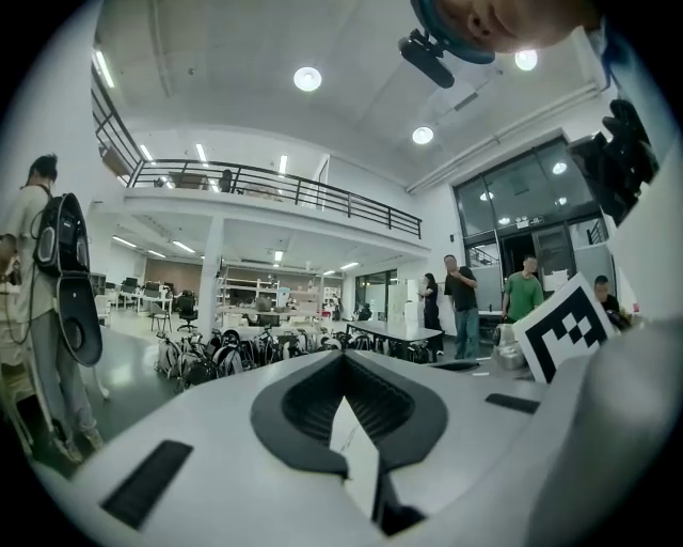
camera-nearest of the spot at (415, 260) and the spot at (371, 222) = spot at (371, 222)
lens-to-spot at (326, 332) distance (m) = 2.76
the spot at (369, 219) z-depth (m) = 3.84
true distance the spot at (369, 219) to the spot at (415, 260) (m) = 2.07
the spot at (343, 193) depth (m) = 3.70
estimated 3D distance, the spot at (326, 332) to the spot at (429, 190) (m) = 5.02
